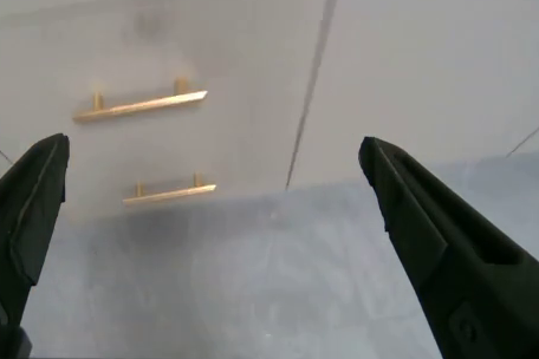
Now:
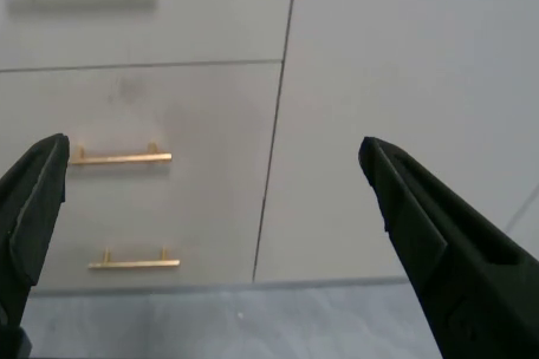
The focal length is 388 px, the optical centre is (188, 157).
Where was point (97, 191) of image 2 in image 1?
[123, 134]
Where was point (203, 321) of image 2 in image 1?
[239, 227]
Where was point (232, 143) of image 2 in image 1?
[269, 65]
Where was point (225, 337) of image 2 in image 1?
[261, 239]
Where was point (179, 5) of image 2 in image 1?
out of view
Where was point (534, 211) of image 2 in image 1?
out of view
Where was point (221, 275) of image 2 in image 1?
[254, 186]
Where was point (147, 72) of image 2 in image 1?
[168, 2]
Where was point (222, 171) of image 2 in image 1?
[258, 95]
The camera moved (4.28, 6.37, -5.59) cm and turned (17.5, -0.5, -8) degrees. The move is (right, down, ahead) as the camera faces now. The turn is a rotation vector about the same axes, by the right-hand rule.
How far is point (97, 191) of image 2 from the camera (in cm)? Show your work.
Same point in image 1: (123, 134)
Lens distortion: small
With the camera's turn undone = (123, 134) rotated by (-17.5, 0.5, 8) degrees = (120, 245)
Parallax in y = 245 - 191 = 54 px
Pixels from centre = 245 - 157 = 88 px
Depth = (focal length * move down - pixels from centre * move ahead) / parallax = (388 * 6.37 - 88 * (-5.59)) / 54 = (2471.56 - (-491.92)) / 54 = 2963.48 / 54 = 54.9 cm
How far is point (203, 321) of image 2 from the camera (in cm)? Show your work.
Same point in image 1: (239, 227)
Lens distortion: small
With the camera's turn undone = (239, 227) rotated by (-17.5, 0.5, 8) degrees = (228, 369)
Parallax in y = 369 - 321 = 48 px
Pixels from centre = 369 - 157 = 212 px
Depth = (focal length * move down - pixels from centre * move ahead) / parallax = (388 * 6.37 - 212 * (-5.59)) / 48 = (2471.56 - (-1185.08)) / 48 = 3656.64 / 48 = 76.2 cm
